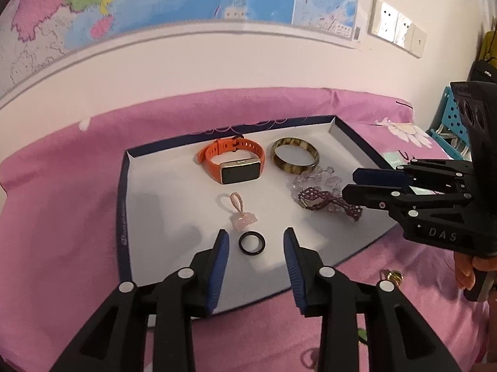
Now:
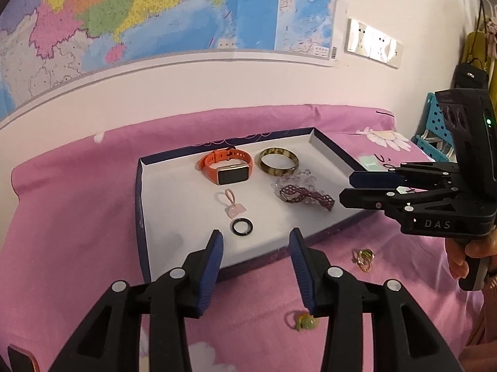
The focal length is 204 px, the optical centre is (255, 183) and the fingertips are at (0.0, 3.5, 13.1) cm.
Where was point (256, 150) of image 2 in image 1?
[268, 140]
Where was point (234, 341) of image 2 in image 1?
out of view
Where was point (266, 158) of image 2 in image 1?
[280, 151]
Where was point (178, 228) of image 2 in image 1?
[171, 240]
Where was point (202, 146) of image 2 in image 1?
[202, 134]
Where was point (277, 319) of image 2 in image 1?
[292, 359]
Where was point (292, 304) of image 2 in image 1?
[310, 341]
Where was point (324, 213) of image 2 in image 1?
[349, 224]
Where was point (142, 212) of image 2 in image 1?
[125, 219]
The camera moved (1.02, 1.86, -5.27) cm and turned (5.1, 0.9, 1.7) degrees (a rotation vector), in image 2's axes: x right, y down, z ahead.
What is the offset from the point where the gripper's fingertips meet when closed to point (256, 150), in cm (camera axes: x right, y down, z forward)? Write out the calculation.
Same point in image 1: (268, 140)
Lens distortion: small
Corrected for the turn = (268, 140) rotated by (-5.1, -0.9, -1.7) degrees = (264, 158)
Shift in x = 264 − 256 = 8 px, too small to triangulate
Estimated depth ≈ 31.8 cm
Right of the camera = (x − centre x) × depth ÷ focal length = (256 − 255) × 31.8 ÷ 204 = 0.2 cm
Down from the camera = (y − centre y) × depth ÷ focal length = (150 − 183) × 31.8 ÷ 204 = -5.1 cm
Offset = (right, down, depth) − fingertips = (0.2, -5.1, 31.8) − (0.0, 3.5, 13.1) = (0.2, -8.6, 18.7) cm
Is that point where the fingertips would close? no
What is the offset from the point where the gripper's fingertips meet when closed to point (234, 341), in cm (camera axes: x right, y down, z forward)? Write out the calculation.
Same point in image 1: out of view, so can't triangulate
Estimated depth ≈ 12.8 cm
Right of the camera ≈ -1.7 cm
Down from the camera ≈ 12.9 cm
Offset = (right, down, depth) − fingertips = (-1.7, 12.9, 12.8) − (0.0, 3.5, 13.1) = (-1.7, 9.4, -0.3) cm
Is that point where the fingertips would close? no
